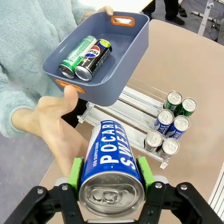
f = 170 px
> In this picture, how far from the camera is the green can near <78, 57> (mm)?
438 mm.
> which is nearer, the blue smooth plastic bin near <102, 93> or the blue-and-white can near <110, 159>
The blue-and-white can.
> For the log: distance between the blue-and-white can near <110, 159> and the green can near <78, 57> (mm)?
379 mm.
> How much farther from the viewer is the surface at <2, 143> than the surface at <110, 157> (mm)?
1508 mm.
